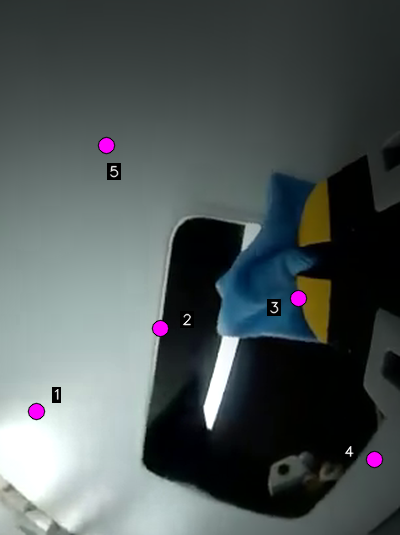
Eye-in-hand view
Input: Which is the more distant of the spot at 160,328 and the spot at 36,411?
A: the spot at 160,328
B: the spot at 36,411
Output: B
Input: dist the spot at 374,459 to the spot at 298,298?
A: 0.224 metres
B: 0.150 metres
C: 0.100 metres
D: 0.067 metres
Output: B
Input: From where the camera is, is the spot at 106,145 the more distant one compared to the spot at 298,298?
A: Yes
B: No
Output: A
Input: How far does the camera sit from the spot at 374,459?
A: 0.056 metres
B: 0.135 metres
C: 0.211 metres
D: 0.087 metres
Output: B
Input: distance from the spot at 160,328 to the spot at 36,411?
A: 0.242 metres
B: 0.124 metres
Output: A
